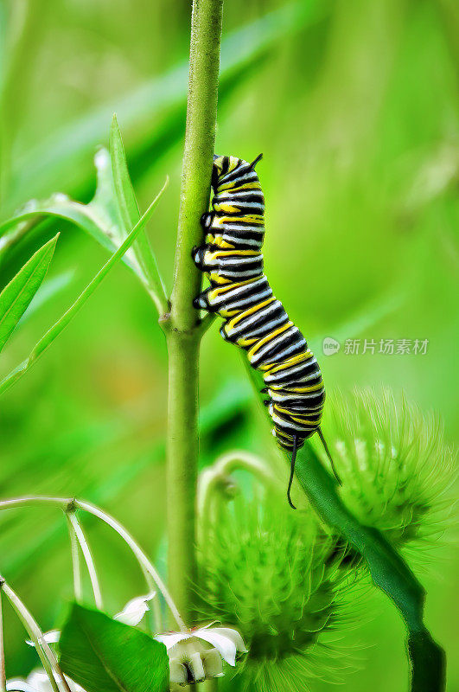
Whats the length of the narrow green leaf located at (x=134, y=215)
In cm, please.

3.0 cm

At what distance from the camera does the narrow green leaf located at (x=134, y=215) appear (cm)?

14.0 cm

